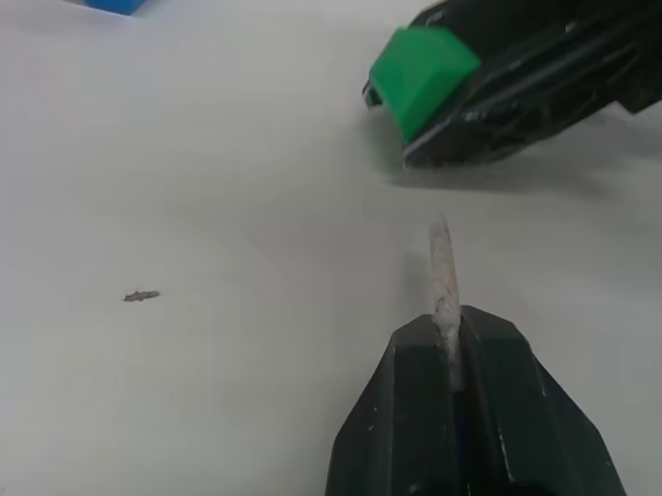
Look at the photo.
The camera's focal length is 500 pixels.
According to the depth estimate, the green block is 14 cm from the camera.
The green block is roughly 3 cm across.
